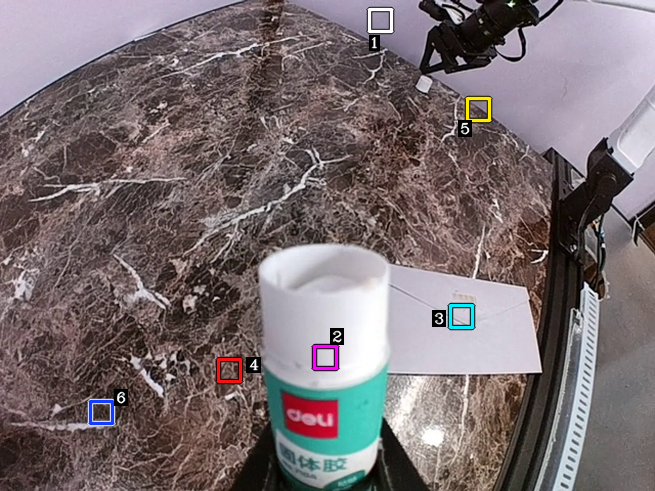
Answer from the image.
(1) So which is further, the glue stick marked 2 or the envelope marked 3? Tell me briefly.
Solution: The envelope is the more distant one.
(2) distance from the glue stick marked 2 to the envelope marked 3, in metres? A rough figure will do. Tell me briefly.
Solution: Close to 0.32 m.
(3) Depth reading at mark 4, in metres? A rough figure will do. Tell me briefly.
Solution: Its depth is about 0.25 m.
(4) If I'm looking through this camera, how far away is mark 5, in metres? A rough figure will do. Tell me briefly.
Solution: Somewhere near 0.60 m.
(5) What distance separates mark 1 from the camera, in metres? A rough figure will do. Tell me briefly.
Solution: Close to 0.65 m.
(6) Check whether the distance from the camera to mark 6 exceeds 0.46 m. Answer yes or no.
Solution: No.
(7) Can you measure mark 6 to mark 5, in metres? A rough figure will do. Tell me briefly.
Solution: That's roughly 0.72 m.
